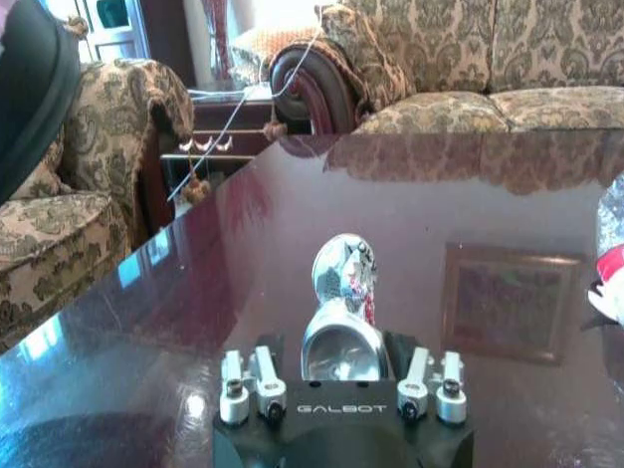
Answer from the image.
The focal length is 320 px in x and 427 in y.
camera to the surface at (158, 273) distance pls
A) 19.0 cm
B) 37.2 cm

B) 37.2 cm

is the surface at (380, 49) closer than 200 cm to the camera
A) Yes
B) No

A) Yes

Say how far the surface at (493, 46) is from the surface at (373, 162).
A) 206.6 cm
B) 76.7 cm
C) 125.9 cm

C) 125.9 cm

